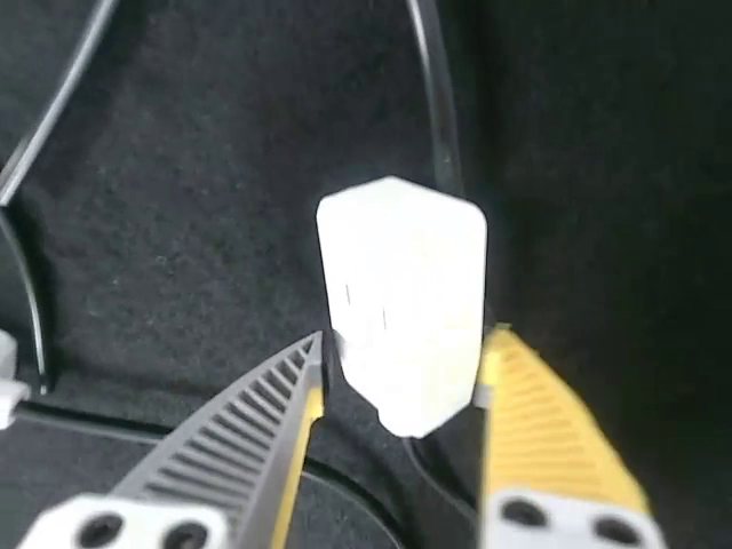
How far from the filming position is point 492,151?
0.12 m

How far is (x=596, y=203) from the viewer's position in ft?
0.39

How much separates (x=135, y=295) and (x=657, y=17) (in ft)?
0.43

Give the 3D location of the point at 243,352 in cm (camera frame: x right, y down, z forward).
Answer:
(-2.9, 2.2, 13.5)

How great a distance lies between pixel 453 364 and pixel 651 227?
5.7 cm

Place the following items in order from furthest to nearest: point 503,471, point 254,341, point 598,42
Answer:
point 254,341 > point 598,42 > point 503,471

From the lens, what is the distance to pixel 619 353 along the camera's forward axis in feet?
0.43

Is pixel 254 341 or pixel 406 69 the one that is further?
pixel 254 341

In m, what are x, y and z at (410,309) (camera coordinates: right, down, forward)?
(0.011, 0.008, 0.098)

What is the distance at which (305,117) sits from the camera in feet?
0.37

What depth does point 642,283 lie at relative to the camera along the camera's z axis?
0.409ft

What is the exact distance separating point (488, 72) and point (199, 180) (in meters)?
0.07

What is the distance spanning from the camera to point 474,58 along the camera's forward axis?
4.27 inches

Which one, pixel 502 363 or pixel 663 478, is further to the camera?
pixel 663 478

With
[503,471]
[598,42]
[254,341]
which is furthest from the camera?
[254,341]

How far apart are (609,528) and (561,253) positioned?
0.07 m

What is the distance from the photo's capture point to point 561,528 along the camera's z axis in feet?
0.23

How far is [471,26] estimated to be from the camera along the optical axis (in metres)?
0.11

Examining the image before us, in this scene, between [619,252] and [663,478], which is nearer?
[619,252]

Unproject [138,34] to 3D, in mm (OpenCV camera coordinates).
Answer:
(-45, -49, 109)

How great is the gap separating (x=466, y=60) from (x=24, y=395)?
13.3 cm

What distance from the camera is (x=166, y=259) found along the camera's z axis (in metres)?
0.13

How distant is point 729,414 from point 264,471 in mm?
125
